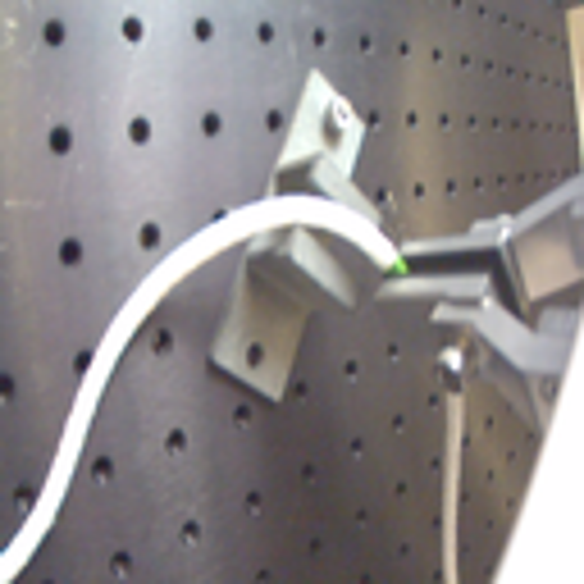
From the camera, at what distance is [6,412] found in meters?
0.116

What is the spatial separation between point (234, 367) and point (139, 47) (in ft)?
0.271

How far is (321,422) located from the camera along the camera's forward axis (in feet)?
0.593

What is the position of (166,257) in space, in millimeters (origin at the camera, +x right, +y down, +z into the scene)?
(-40, -9, 144)

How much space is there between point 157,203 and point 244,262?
32mm

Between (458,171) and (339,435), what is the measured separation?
11.7cm

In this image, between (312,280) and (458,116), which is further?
(458,116)

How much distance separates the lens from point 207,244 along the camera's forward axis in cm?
12.7

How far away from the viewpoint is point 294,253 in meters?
0.137

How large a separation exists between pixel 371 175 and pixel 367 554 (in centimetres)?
12.2

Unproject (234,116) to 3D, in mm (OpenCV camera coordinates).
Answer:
(-21, -45, 156)

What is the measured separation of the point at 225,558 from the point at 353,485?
60 mm

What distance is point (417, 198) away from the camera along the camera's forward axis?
20.9 centimetres

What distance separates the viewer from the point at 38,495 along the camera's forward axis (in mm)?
121

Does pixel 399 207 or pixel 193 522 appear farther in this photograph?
pixel 399 207

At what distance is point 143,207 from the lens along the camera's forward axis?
0.139 metres

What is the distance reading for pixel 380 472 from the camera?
0.200 m

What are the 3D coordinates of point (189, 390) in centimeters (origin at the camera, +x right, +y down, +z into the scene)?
(-3.4, 2.3, 14.9)

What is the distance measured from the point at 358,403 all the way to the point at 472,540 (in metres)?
0.118

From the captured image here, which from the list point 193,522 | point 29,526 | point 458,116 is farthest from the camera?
point 458,116

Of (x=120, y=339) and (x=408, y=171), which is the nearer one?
(x=120, y=339)

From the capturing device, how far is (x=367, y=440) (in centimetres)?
19.5

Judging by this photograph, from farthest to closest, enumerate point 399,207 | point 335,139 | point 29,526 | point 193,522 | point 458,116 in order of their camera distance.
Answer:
point 458,116 > point 399,207 > point 335,139 > point 193,522 > point 29,526
